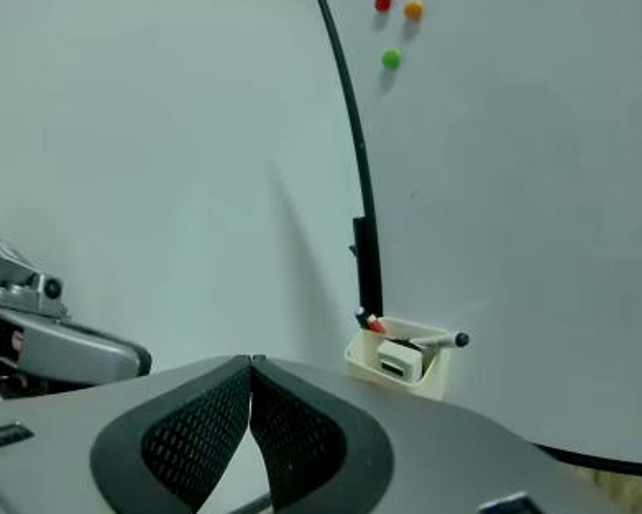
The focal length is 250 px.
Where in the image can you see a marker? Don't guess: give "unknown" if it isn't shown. (x=437, y=342)
